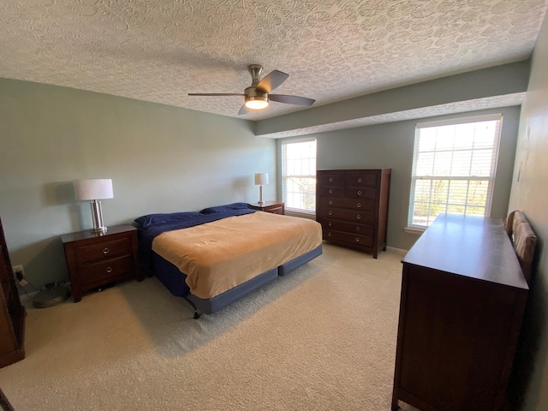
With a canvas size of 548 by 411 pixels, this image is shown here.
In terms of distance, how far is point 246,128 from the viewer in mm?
4688

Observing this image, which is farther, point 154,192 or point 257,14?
point 154,192

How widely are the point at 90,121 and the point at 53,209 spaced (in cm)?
121

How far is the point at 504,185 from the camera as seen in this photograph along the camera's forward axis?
9.41 ft

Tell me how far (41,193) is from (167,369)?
8.50ft

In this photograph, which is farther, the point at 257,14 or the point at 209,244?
the point at 209,244

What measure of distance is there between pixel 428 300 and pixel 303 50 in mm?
2113

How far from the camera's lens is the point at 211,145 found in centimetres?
415

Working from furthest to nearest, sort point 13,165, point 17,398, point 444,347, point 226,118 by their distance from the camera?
point 226,118
point 13,165
point 17,398
point 444,347

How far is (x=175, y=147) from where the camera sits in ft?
12.2

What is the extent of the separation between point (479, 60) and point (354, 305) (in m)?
2.78

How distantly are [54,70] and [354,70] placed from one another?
10.2ft

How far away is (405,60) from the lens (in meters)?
2.17

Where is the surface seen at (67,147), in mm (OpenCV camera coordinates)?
(-2589, -724, 2766)

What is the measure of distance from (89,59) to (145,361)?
2.69 m

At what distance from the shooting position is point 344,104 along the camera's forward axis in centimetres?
341

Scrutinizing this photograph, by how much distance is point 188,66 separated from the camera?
221 centimetres

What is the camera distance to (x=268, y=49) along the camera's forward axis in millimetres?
1926

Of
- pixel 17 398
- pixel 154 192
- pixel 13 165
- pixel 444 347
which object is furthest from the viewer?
pixel 154 192

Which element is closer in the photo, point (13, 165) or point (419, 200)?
point (13, 165)

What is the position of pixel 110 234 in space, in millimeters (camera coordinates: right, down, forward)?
(-1992, 350, 2697)

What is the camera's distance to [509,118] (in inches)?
108

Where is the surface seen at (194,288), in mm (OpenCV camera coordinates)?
(-718, 749, 2004)
